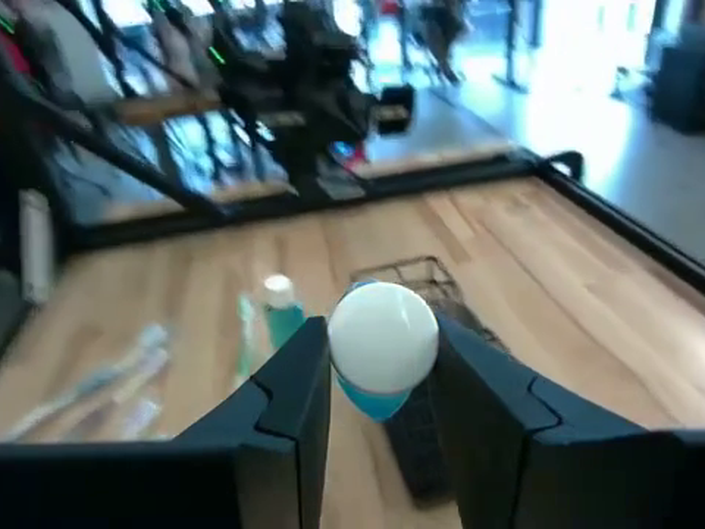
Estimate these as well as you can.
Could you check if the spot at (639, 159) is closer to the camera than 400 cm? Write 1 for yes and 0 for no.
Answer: 1
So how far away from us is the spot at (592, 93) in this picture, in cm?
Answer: I'd estimate 358.2 cm.
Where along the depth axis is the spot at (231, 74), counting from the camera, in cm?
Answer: It's 48.2 cm away.
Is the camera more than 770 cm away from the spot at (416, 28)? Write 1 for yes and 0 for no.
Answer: 0
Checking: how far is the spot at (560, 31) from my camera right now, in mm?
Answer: Depth: 4200 mm.
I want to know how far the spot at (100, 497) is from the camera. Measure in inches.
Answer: Approximately 1.3 in.
